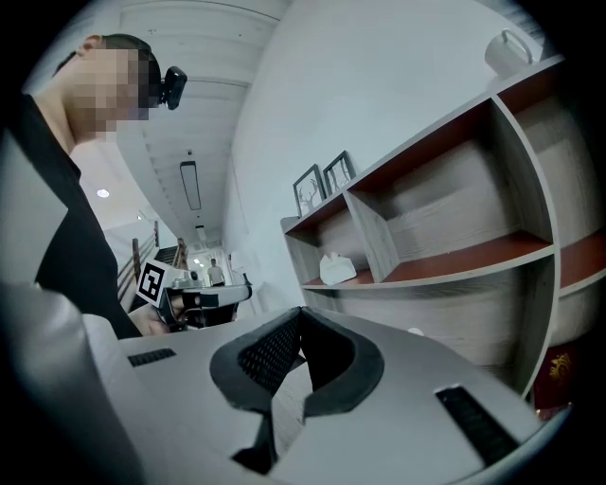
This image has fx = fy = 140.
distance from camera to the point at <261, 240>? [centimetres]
114.1
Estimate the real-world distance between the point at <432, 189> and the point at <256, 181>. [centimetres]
107.5
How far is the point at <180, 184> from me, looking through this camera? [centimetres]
180.3
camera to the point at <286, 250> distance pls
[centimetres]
82.5
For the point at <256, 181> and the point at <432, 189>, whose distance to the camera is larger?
point at <256, 181>
